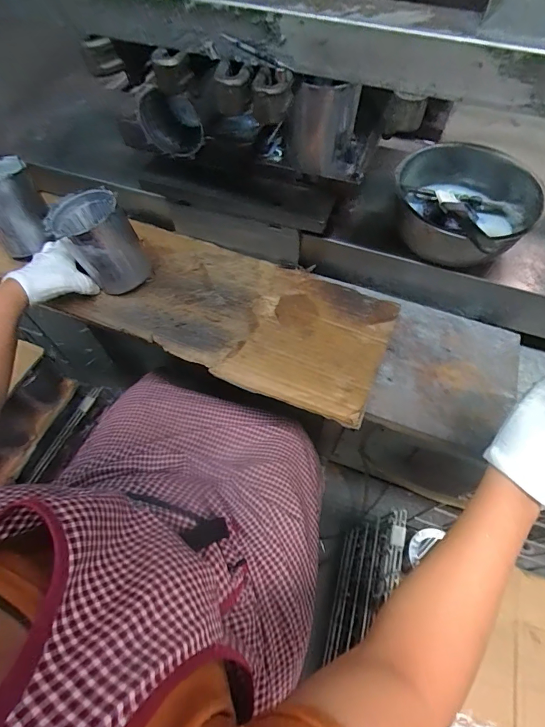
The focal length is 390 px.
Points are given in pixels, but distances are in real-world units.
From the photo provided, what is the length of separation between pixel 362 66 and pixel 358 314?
11.95 inches

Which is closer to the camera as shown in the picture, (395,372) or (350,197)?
(395,372)

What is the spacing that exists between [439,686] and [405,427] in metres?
0.25

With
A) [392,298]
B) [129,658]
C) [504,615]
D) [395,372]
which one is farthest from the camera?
[504,615]

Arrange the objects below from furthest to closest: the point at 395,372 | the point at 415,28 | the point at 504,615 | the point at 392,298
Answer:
the point at 504,615 > the point at 392,298 > the point at 395,372 > the point at 415,28

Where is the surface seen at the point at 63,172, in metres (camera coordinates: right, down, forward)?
(-0.349, -0.317, 0.652)

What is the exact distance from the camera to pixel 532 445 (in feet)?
1.15

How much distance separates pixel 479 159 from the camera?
1.730 ft

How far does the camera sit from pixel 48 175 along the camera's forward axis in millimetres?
669

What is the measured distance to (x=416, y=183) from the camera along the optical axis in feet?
1.88

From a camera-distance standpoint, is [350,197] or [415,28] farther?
[350,197]

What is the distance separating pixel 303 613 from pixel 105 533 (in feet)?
1.04

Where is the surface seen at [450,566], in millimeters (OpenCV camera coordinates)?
(154, 175, 337)

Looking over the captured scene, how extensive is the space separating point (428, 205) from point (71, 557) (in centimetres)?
60.2

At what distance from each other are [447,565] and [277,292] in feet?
1.31

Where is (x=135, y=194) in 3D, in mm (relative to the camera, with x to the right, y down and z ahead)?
(-220, -272, 630)

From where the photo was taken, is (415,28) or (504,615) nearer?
(415,28)

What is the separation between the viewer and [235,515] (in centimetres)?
53.2

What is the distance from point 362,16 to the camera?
28.7 centimetres

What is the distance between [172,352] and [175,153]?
29.5 cm

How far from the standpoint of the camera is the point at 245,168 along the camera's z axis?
1.803ft

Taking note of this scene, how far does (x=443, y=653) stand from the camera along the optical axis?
303 millimetres

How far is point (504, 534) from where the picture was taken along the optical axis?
0.34 m
